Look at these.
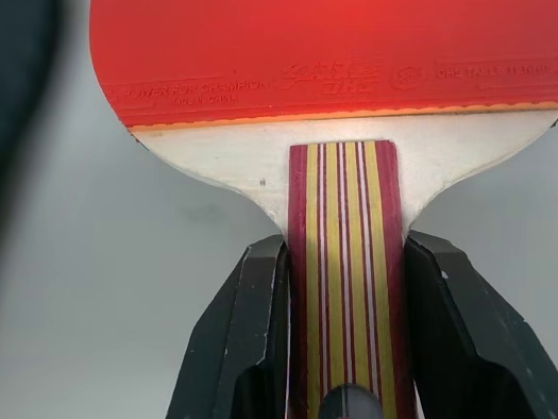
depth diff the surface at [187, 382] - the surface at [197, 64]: -0.049 m
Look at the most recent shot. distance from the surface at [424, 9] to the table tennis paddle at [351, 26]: 0.018 m
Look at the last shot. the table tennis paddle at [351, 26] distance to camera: 0.103 m
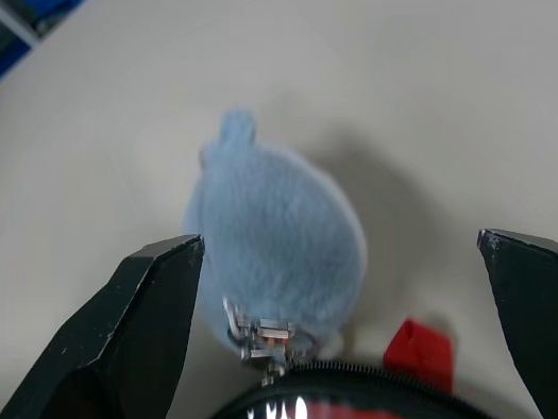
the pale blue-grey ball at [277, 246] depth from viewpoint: 0.137 m
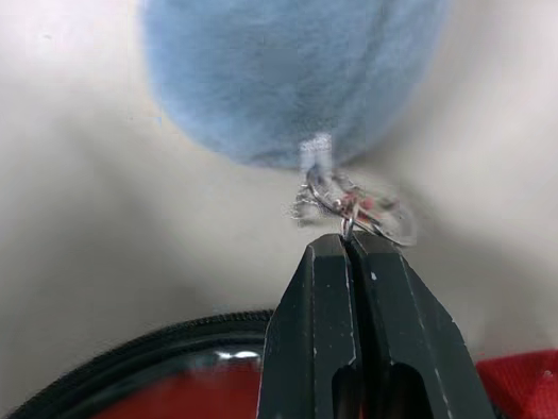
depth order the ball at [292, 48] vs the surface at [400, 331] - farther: the ball at [292, 48]
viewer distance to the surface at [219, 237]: 0.119 m
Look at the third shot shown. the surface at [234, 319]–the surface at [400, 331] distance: 0.052 m
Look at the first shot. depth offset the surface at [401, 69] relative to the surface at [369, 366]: 0.025 m
